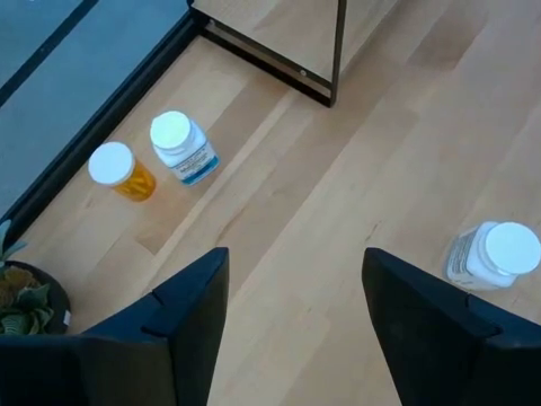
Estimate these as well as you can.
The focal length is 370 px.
Work out how far the orange bottle near 124,170 is from the camera's viewpoint. Report lengths in centimeters.
Answer:
34.6 cm
I'm checking: point 15,49 further than 90 cm from the camera? (yes/no)
Answer:
yes
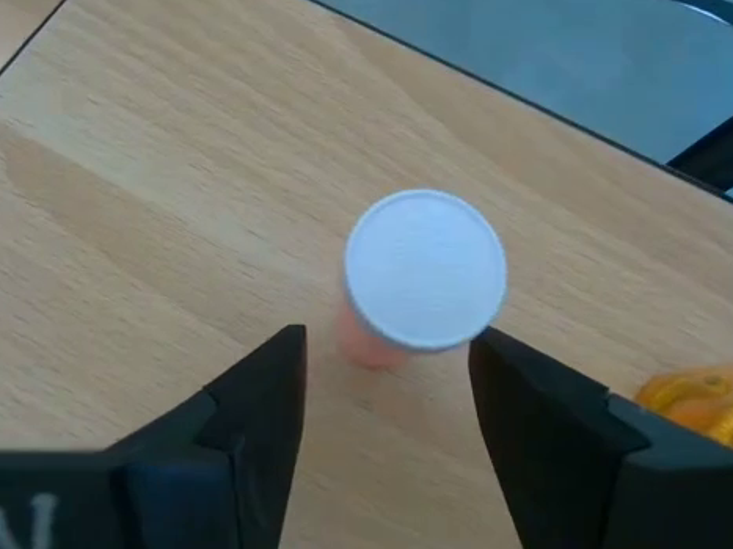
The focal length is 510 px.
Work out how far the pink medicine bottle near 423,275 is from the camera's viewpoint. Report lengths in centimeters.
Answer:
8.2 cm
I'm checking: point 76,366 further than 7.4 cm from the camera? (yes/no)
Answer:
yes
